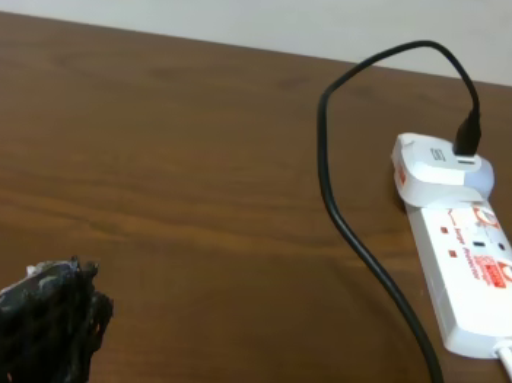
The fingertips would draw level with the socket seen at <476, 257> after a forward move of 18 centimeters.
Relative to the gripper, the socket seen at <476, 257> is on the right.
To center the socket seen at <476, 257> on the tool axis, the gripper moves 10 centimeters to the right and 13 centimeters down.
